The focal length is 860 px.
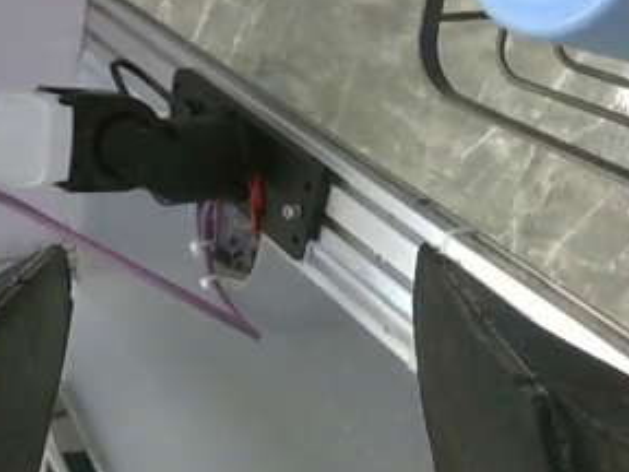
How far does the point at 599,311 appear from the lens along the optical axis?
417mm

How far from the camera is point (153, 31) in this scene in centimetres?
72.0

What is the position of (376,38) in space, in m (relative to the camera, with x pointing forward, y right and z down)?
(0.510, 0.037, -0.119)

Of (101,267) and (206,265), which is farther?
(101,267)

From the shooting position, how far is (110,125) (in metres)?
0.534

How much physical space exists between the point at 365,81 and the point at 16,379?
427 mm

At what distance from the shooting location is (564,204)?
42.3 cm

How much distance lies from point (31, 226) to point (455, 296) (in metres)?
0.834

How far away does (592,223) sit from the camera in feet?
1.350

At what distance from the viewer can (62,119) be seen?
1.698ft

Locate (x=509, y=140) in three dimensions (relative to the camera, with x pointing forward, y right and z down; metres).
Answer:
(0.443, 0.100, -0.049)

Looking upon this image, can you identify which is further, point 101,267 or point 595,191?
point 101,267

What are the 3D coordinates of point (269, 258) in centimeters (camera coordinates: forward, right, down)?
(62.6, -3.3, 1.6)

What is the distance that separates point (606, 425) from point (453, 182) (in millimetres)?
408

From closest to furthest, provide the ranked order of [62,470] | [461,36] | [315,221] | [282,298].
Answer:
[461,36]
[315,221]
[282,298]
[62,470]

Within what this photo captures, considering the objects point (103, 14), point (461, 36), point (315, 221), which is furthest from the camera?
point (103, 14)

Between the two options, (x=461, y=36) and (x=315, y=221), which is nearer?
(x=461, y=36)

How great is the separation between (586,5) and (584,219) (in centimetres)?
20.9

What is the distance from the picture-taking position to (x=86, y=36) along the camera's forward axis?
82.8cm

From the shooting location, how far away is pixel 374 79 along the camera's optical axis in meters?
0.515

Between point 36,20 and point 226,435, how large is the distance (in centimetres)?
42.2

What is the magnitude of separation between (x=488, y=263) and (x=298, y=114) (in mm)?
185

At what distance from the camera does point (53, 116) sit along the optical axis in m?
0.515
